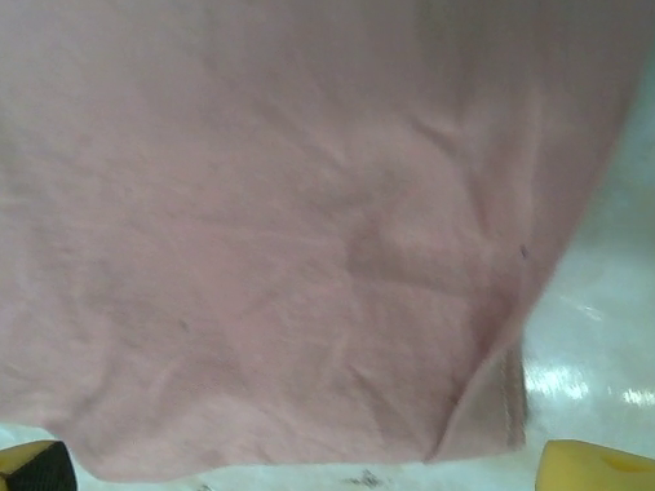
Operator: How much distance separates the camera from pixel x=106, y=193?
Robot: 18.8 centimetres
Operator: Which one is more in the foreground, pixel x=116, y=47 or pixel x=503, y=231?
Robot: pixel x=503, y=231
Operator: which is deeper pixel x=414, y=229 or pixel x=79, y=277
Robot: pixel x=79, y=277
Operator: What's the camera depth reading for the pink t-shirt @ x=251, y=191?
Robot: 16.4 centimetres
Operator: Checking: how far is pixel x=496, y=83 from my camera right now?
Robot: 12.9 centimetres
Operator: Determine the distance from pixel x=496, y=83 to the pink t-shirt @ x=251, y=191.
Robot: 7.8 centimetres
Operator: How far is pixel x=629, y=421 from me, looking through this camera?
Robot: 13.8 centimetres
